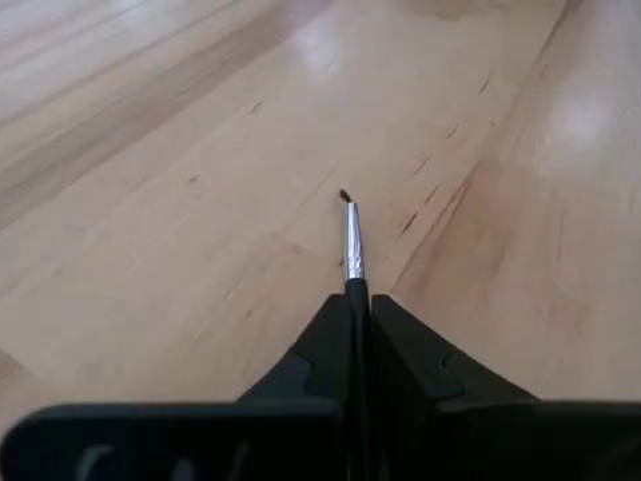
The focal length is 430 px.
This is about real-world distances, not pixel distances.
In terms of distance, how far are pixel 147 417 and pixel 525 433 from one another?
3.2cm

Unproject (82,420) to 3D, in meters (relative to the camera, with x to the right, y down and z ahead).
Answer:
(-0.019, 0.014, 0.034)

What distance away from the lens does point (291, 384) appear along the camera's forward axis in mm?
64

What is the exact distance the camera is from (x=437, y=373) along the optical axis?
67 millimetres

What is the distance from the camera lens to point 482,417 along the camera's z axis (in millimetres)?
46

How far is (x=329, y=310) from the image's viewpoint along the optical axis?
97 mm

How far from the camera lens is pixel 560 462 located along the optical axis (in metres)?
0.035

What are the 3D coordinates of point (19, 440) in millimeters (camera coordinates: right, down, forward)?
(-25, 16, 35)

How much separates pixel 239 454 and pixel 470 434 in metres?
0.028

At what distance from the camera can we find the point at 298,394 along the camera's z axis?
0.200 ft

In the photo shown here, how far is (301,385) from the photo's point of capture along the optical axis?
64 mm

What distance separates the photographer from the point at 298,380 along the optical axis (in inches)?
2.58

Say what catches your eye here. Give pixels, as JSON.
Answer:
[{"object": "single makeup brush", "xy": [353, 247]}]
